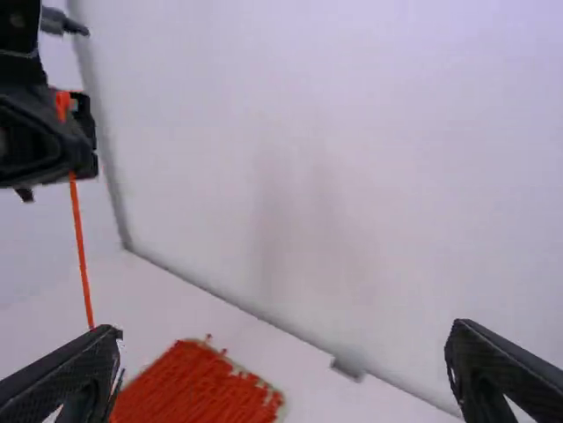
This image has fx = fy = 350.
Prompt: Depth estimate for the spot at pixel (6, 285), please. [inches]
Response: The camera is 31.2 in from the spot at pixel (6, 285).

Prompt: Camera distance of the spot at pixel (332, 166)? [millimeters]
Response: Somewhere near 565 mm.

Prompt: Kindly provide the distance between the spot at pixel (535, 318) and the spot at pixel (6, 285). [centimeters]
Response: I get 104.1 cm.

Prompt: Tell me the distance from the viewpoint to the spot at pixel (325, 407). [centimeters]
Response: Somewhere near 58.9 cm.

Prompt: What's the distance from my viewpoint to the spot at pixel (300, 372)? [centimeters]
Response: The camera is 65.2 cm from the spot at pixel (300, 372).

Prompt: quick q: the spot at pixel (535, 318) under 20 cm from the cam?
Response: no

